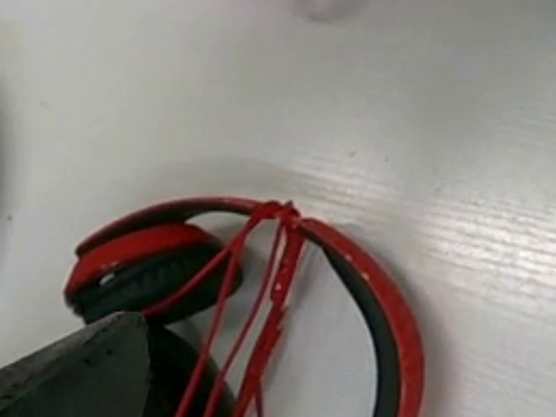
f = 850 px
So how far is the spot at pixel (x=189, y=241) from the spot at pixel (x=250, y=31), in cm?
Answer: 14.8 cm.
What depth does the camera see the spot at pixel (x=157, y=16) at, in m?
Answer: 0.555 m.
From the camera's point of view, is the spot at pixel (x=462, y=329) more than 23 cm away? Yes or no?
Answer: Yes.
